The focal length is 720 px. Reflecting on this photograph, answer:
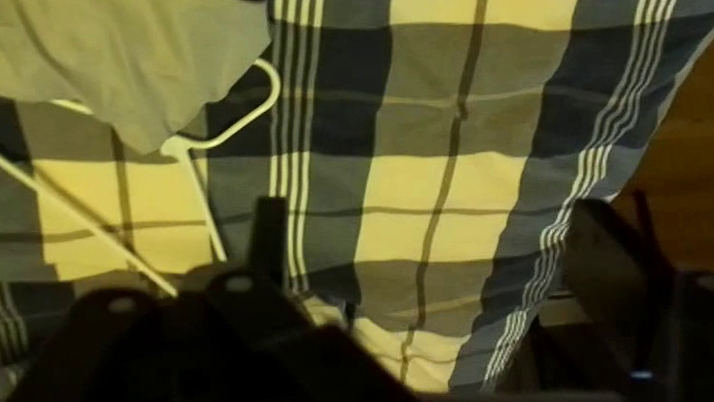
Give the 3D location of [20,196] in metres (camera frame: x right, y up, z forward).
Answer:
(-0.306, 0.004, 0.629)

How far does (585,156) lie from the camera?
750 millimetres

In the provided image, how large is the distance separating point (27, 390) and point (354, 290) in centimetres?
75.4

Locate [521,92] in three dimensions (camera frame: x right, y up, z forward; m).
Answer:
(0.151, 0.102, 0.676)

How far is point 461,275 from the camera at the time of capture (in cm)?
85.5

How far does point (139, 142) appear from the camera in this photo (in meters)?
0.586

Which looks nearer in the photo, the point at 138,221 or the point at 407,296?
the point at 138,221

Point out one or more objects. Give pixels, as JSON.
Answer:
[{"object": "white hanger", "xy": [54, 196]}]

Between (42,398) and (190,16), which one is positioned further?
(190,16)

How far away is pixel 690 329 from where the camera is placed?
0.352ft

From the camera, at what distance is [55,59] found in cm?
50.7

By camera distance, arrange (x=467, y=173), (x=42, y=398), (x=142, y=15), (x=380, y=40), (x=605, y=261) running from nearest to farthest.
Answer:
(x=42, y=398) → (x=605, y=261) → (x=142, y=15) → (x=380, y=40) → (x=467, y=173)

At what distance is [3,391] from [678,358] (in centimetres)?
88.3

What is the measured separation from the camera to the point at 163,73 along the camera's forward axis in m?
0.534

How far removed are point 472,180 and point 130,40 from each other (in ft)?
1.258

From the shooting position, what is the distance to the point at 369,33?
23.56 inches

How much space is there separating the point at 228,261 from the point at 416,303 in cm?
24.3

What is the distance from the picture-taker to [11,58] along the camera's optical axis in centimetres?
50.2
